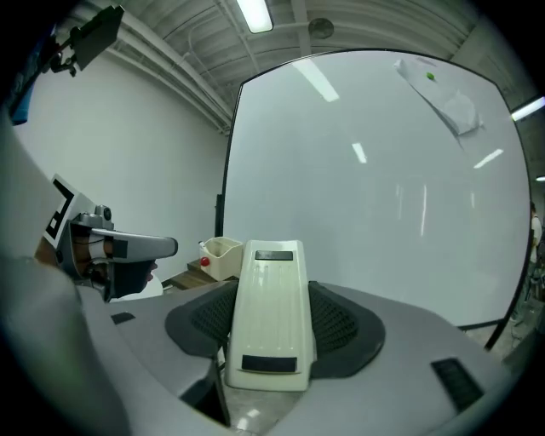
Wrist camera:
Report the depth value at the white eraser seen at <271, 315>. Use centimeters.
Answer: 7.3 cm or so.
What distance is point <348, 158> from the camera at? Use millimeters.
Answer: Roughly 266 mm from the viewpoint.
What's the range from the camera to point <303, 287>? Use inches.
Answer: I'd estimate 3.3 in.
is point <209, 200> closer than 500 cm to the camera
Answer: yes
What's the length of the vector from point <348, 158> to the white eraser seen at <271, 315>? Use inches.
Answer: That's roughly 13.2 in.
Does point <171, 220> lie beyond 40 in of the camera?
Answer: yes
